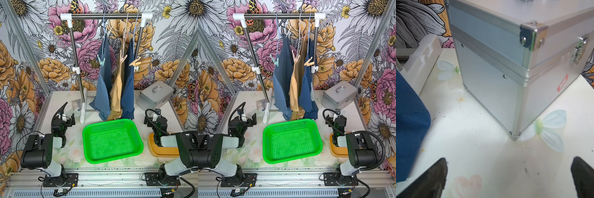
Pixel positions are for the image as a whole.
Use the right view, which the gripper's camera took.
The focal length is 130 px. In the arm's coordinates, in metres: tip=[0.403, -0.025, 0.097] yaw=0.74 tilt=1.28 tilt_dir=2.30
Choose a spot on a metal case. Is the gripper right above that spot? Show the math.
Metal case: at (498, 51)
Going straight down, the gripper lands at: (506, 190)
Gap right in the image ≈ -0.016 m
Gap up in the image ≈ 0.089 m
Image right, in the arm's axes = (cos(yaw), sin(yaw)) = (cos(0.74), sin(0.74)) = (0.738, 0.674)
Image up, in the arm's axes = (-sin(yaw), cos(yaw)) = (-0.674, 0.738)
Move = gap right × image right + gap up × image up = -0.016 × (0.738, 0.674) + 0.089 × (-0.674, 0.738) = (-0.072, 0.055) m
Target = tip + move = (0.403, -0.025) + (-0.072, 0.055) = (0.331, 0.030) m
Length of the move = √((-0.072)² + 0.055²) = 0.091 m
Lined up (within 0.02 m)? 0.091 ≥ 0.02, so no
